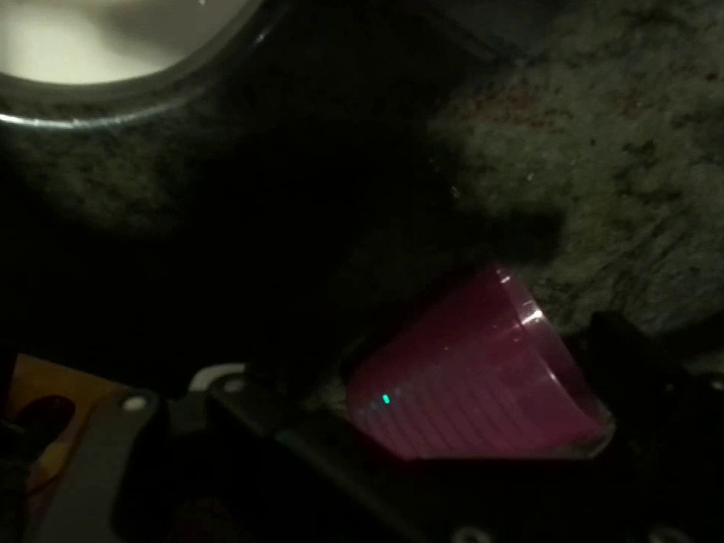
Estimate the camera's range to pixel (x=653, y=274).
0.281 m, roughly.
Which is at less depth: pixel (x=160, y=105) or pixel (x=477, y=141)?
Pixel (x=160, y=105) is nearer.
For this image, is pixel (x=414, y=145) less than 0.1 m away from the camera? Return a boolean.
False
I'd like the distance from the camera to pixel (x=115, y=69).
About 0.166 m.
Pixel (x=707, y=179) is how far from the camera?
Close to 0.248 m.
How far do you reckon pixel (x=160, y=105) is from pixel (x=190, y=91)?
They're about 0.010 m apart.
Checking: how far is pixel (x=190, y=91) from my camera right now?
Maybe 0.167 m.
